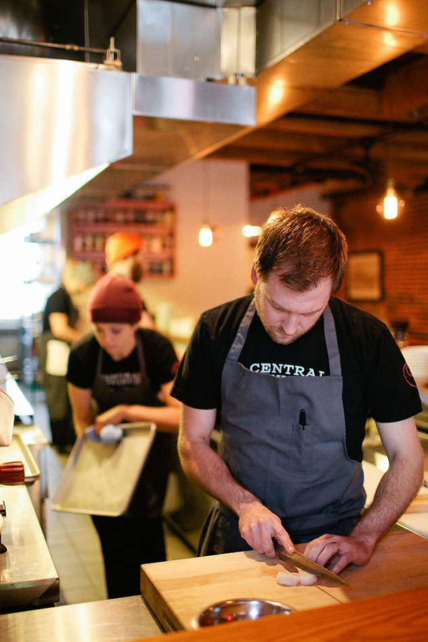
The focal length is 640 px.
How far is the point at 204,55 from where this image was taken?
9.94ft

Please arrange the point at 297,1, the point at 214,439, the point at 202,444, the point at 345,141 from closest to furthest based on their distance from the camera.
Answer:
the point at 202,444 → the point at 297,1 → the point at 214,439 → the point at 345,141

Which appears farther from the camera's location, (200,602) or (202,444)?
(202,444)

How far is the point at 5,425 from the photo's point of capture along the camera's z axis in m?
1.58

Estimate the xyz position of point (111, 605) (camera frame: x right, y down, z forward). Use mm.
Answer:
(-209, 577, 1288)

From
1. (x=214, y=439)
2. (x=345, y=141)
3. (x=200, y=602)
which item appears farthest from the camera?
(x=345, y=141)

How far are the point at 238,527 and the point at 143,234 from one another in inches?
246

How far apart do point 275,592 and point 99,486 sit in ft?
4.71

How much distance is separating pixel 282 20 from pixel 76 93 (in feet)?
3.93

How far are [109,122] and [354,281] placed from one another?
8.97 meters

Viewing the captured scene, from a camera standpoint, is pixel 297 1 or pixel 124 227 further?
pixel 124 227

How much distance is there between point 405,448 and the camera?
169cm

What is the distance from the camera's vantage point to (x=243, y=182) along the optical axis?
801cm

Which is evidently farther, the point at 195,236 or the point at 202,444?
the point at 195,236

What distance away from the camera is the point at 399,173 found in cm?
871

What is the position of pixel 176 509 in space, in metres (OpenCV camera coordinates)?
(-0.24, 1.23, 4.16)

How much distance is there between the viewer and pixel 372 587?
130 centimetres

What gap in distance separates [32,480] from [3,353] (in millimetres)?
8728

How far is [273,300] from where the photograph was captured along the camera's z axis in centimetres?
160

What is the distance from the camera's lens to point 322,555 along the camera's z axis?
4.45 feet

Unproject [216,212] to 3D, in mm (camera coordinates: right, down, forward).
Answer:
(30, -1336, 7917)

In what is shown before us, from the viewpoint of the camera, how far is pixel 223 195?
793 cm

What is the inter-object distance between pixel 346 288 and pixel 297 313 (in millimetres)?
9687
